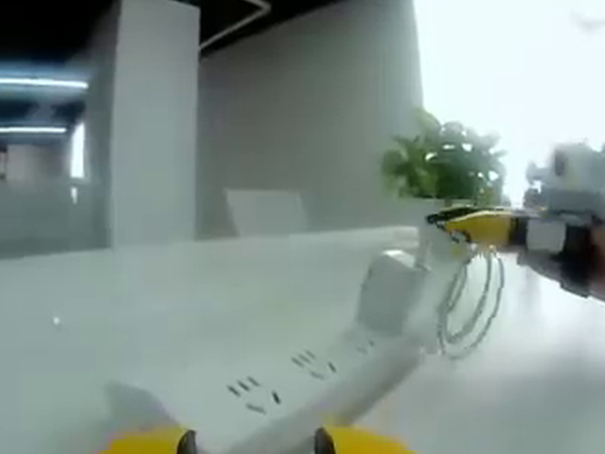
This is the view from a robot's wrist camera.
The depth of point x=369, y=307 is 1 ft.
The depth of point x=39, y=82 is 10 ft.
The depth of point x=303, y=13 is 9 ft.
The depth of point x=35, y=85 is 10 ft.
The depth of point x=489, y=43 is 7 ft.
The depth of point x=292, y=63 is 10 ft.
